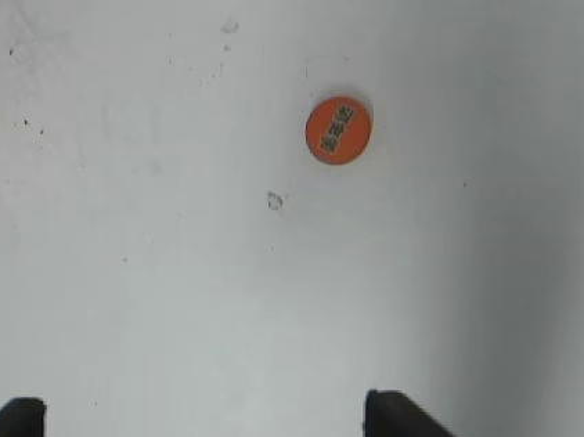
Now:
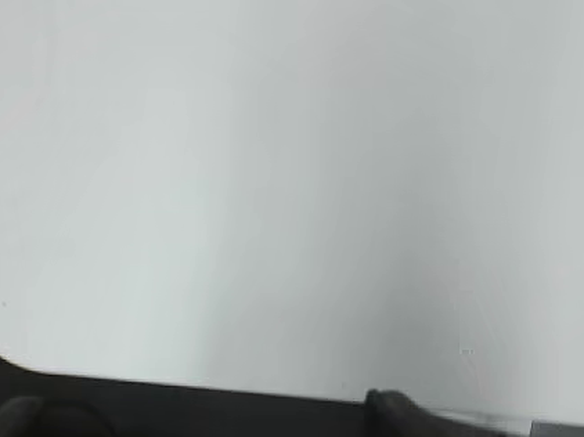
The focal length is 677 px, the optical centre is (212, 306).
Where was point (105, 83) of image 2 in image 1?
[172, 311]
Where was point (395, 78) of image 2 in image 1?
[433, 318]
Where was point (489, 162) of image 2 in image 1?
[517, 399]
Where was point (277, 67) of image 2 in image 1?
[324, 303]
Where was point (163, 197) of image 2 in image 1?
[227, 411]
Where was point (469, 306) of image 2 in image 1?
out of view
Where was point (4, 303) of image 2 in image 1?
out of view
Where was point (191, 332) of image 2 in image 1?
out of view
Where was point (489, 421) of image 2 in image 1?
out of view
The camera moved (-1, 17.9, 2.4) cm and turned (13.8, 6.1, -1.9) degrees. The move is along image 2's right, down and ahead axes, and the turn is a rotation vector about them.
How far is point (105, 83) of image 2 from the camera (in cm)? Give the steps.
Same point in image 1: (172, 311)
Lens distortion: small
Without the rotation = (172, 311) rotated by (-13.8, -6.1, 1.9) degrees = (93, 476)
Disparity in y = 476 - 83 = 393 px
Pixels from centre = 476 - 306 = 170 px
Depth = (focal length * move down - pixels from centre * move ahead) / disparity = (677 * 17.9 - 170 * 2.4) / 393 = (12118.3 - 408) / 393 = 11710.3 / 393 = 29.8 cm
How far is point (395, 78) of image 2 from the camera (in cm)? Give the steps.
Same point in image 1: (433, 318)
Lens distortion: small
Without the rotation = (433, 318) rotated by (-13.8, -6.1, 1.9) degrees = (358, 489)
Disparity in y = 489 - 78 = 411 px
Pixels from centre = 489 - 306 = 183 px
Depth = (focal length * move down - pixels from centre * move ahead) / disparity = (677 * 17.9 - 183 * 2.4) / 411 = (12118.3 - 439.2) / 411 = 11679.1 / 411 = 28.4 cm
